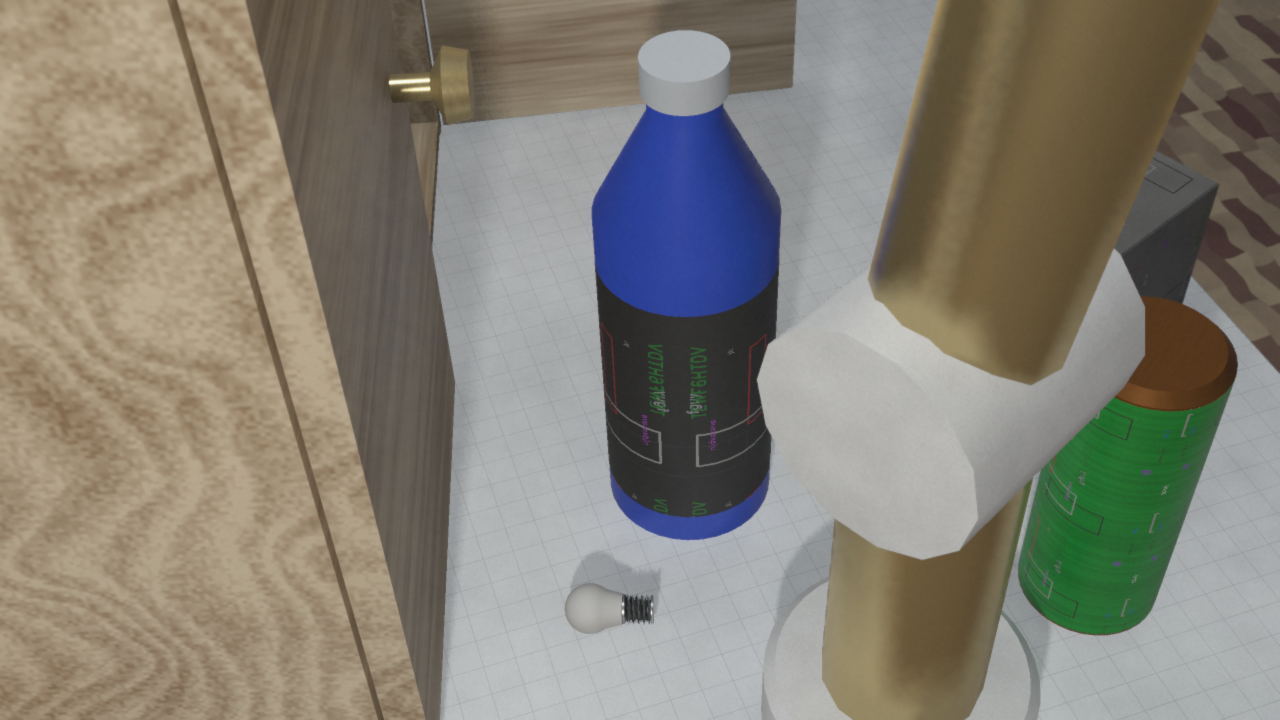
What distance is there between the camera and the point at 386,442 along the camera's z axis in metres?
0.465

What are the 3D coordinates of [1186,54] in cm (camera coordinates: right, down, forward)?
(11.2, -6.3, 30.6)

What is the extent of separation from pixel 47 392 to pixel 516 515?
264 mm

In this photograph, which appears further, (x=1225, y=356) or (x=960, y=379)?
(x=1225, y=356)

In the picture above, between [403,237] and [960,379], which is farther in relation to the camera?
[403,237]

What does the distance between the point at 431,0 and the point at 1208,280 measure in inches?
62.54

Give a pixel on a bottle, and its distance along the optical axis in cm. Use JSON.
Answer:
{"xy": [686, 300], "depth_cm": 51.4}

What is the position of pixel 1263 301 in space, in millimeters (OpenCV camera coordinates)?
(853, -80, 2035)

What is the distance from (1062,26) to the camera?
0.966 feet

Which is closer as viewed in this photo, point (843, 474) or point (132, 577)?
point (843, 474)

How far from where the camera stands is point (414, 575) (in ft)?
1.665

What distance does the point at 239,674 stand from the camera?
1.571 feet

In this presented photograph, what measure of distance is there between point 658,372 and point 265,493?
0.171 meters

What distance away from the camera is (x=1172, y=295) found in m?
0.672

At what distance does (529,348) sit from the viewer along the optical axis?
69.1cm

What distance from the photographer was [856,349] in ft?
1.231

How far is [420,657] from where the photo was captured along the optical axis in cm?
51.0

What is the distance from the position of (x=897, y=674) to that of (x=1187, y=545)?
0.186 meters
